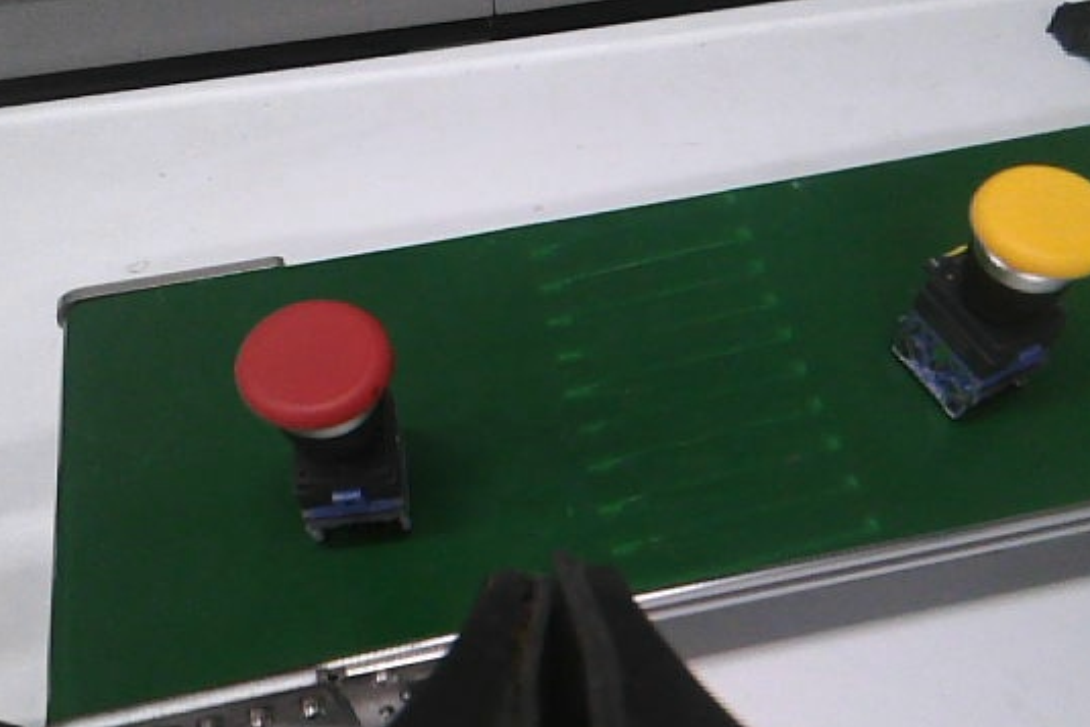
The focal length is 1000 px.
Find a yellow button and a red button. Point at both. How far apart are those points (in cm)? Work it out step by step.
Yellow button: pixel (1040, 216), depth ≈ 27.4 cm
Red button: pixel (314, 365), depth ≈ 25.2 cm
Difference across the image ≈ 19.7 cm
Depth difference = 27.4 - 25.2 = 2.2 cm
Distance = √(difference across the image² + depth difference²) = √(19.7² + 2.2²) = 19.8 cm
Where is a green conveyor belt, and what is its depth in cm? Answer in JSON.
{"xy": [663, 392], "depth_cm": 32.8}
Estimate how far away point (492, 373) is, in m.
0.332
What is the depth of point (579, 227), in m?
0.362
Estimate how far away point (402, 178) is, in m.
0.469
